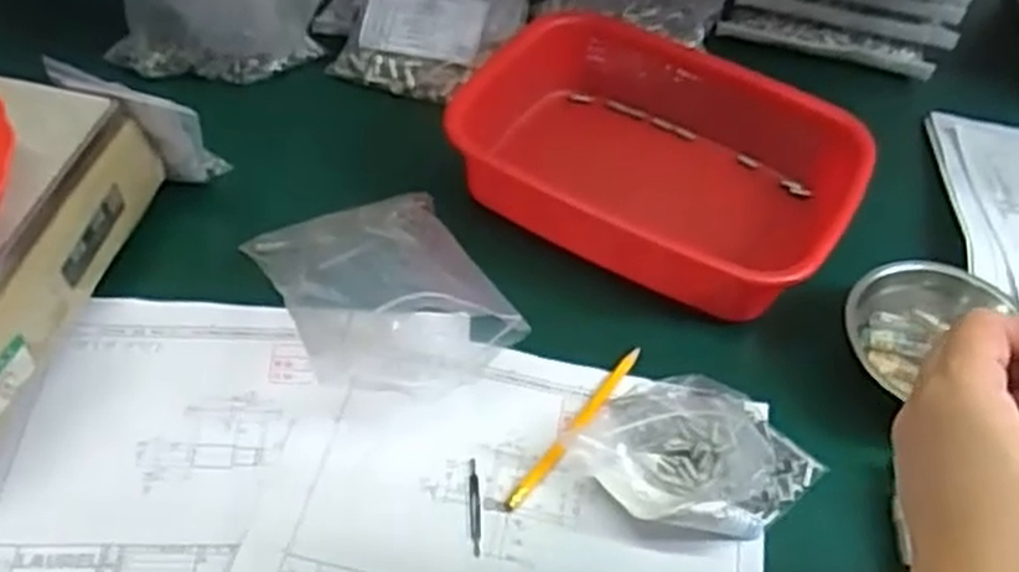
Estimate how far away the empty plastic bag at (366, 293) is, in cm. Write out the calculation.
Opposite edges: (338, 212), (447, 391)
Real size ≈ 14.1 cm
Size in pixels = √((447 − 338)² + (391 − 212)²) = 210 px
Focal length ≈ 940 px
Distance = focal length × real size / size in pixels = 940 × 14.1 / 210 = 63.1 cm
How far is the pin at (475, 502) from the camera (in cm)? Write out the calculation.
Opposite edges: (472, 458), (476, 557)
Real size ≈ 5.9 cm
Size in pixels = √((476 − 472)² + (557 − 458)²) = 99 px
Distance = focal length × real size / size in pixels = 940 × 5.9 / 99 = 56.0 cm
